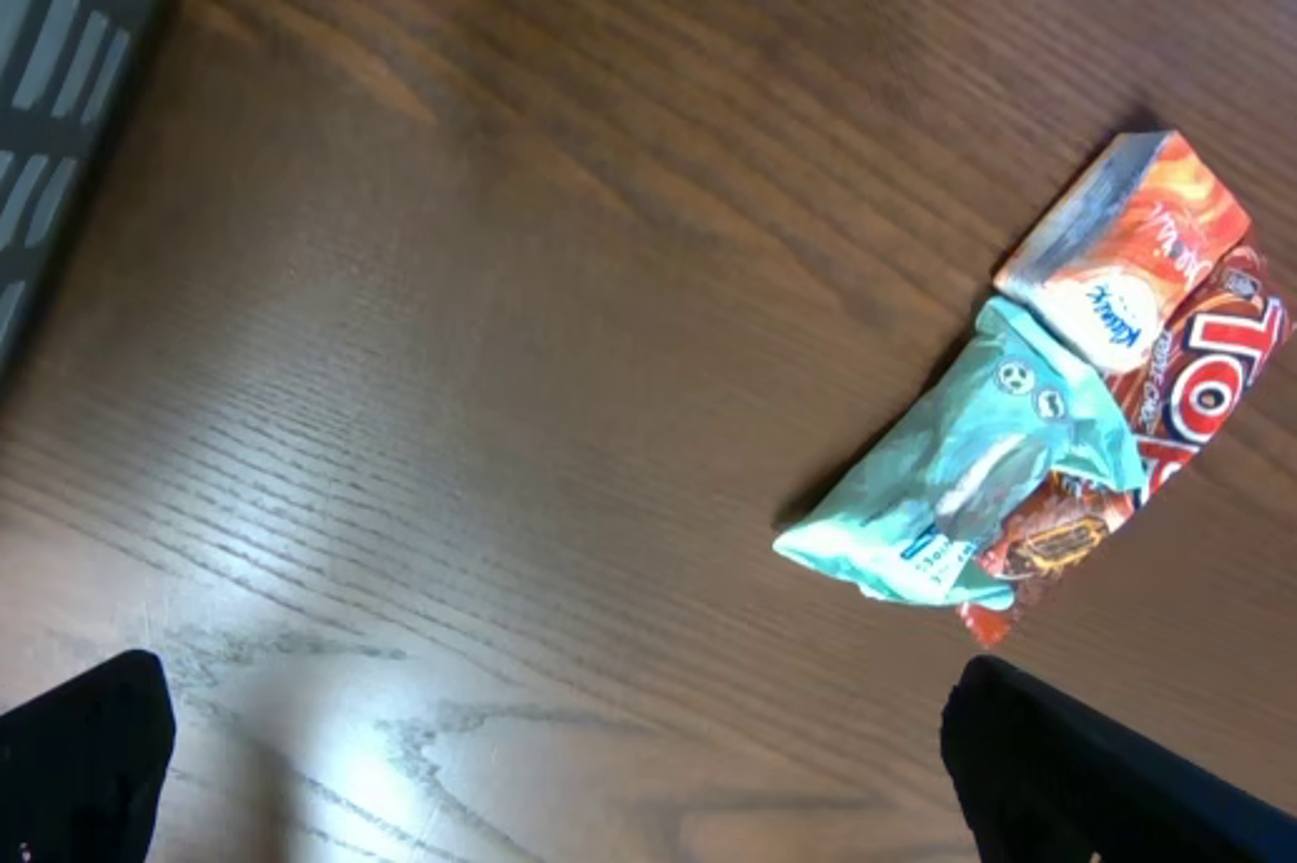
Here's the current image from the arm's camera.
Does the width of the orange wrapper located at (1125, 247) exceed 0.04 metres? Answer: Yes
With respect to the picture, does the orange wrapper head down or up to reach the teal packet? Answer: Down
